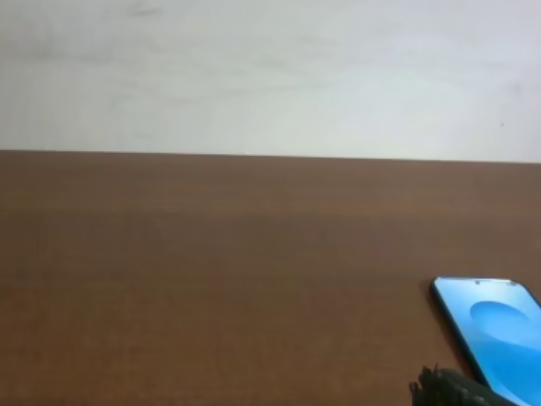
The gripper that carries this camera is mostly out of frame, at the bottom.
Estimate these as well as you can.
Can you confirm the phone at [525, 360] lies to the right of the end effector?
Yes.
Compute the distance along the gripper's forward axis from the finger tips to the phone at [525, 360]. Give it in centimeters. No need to be exact.
18
